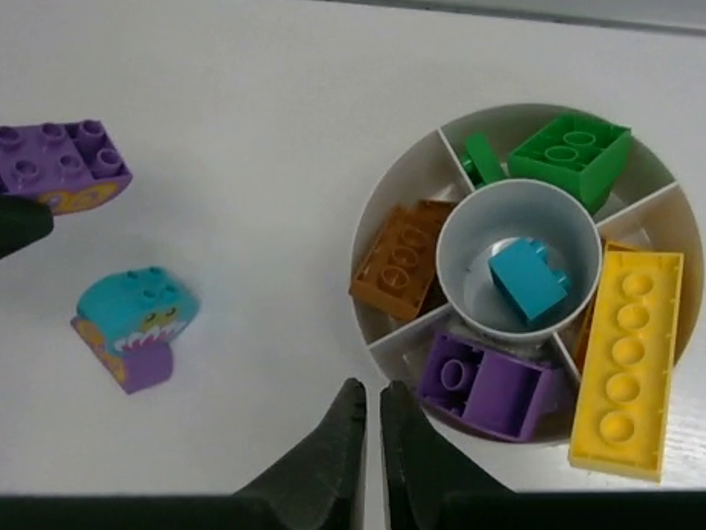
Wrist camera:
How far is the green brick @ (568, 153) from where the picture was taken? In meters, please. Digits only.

0.246

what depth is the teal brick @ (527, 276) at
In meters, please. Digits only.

0.251

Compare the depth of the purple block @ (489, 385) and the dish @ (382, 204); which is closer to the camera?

purple block

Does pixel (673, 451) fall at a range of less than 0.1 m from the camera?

no

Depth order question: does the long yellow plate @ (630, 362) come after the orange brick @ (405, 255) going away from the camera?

no

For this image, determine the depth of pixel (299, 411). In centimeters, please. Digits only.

36.2

